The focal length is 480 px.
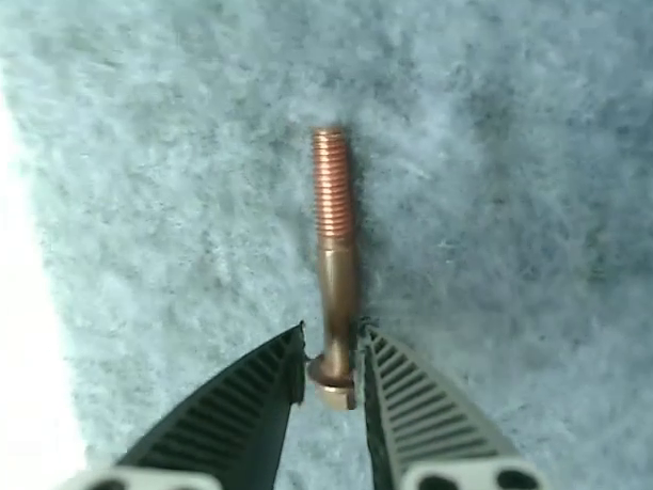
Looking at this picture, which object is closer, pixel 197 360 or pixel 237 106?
pixel 237 106

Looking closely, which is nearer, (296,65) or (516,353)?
(296,65)

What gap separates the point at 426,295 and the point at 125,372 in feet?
0.313

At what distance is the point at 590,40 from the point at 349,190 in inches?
2.43

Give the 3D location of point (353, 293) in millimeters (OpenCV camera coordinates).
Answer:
(7, 13, 127)

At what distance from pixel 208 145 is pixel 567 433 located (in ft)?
0.439

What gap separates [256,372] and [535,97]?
0.087 m

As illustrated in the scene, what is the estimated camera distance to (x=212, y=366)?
147 millimetres

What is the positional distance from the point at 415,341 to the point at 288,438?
0.180 ft

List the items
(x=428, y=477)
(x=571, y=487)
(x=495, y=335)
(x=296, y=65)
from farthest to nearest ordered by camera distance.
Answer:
(x=571, y=487)
(x=495, y=335)
(x=296, y=65)
(x=428, y=477)

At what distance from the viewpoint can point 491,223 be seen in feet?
0.398

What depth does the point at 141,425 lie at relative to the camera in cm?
16.0

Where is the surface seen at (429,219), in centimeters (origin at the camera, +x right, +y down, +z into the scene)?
(2.6, -0.7, 12.2)

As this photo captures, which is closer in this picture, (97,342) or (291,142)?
(291,142)

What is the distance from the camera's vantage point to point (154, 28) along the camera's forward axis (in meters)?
0.109

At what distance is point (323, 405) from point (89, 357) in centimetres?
7.4

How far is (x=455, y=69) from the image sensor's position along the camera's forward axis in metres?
0.107

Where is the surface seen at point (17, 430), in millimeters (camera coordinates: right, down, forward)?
(-106, 64, 166)

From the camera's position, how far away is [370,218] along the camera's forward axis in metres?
0.123

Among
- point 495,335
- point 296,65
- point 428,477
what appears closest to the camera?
point 428,477

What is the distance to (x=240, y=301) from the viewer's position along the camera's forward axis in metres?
0.137

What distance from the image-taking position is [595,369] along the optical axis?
13.6cm

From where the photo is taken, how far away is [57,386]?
0.512 feet
